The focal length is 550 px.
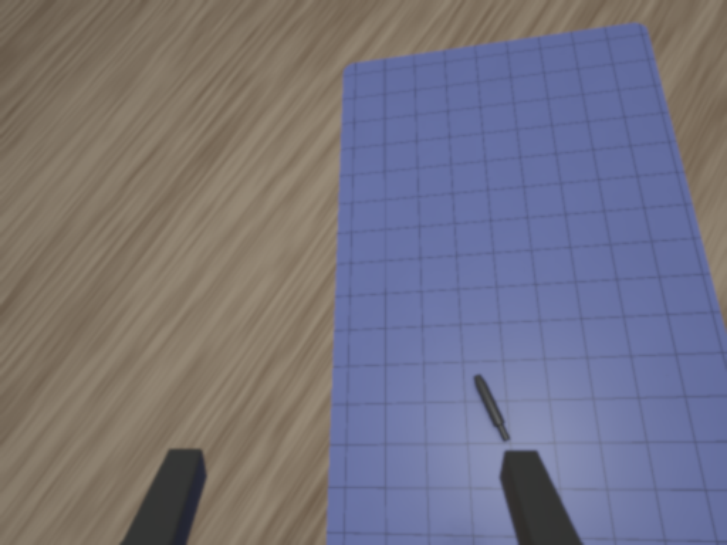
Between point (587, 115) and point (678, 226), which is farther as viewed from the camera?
point (587, 115)

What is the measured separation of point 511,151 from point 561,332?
0.159 m

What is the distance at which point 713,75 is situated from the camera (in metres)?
0.446

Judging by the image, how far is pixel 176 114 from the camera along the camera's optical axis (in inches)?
21.70

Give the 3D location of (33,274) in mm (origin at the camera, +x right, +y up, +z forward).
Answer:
(-306, -2, 507)

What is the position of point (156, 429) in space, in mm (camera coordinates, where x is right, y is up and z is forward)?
(-159, -121, 423)

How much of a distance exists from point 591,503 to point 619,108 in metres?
0.307

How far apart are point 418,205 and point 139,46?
0.381 metres

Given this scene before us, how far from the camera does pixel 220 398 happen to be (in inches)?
16.63

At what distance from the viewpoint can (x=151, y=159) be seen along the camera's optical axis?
53.4 centimetres

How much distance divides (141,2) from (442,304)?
0.511m

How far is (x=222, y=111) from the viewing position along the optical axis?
540mm

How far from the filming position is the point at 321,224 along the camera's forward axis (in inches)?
18.32

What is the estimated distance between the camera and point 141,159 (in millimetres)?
537

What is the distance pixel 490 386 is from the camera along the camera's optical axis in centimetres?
38.4

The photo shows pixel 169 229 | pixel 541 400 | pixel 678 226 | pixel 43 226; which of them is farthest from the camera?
pixel 43 226

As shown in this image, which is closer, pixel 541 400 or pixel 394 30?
pixel 541 400

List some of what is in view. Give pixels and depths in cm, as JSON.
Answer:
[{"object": "plug", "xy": [492, 406], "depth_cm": 37.1}]
